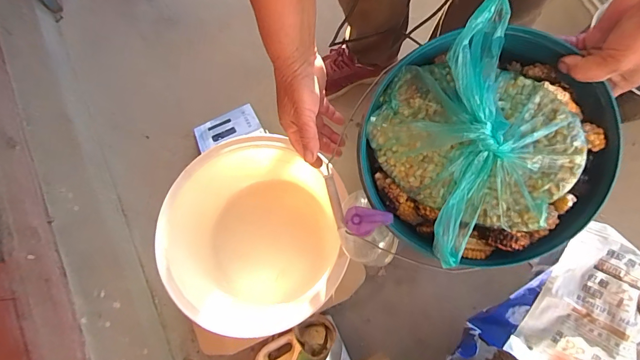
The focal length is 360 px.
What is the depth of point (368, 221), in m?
0.39
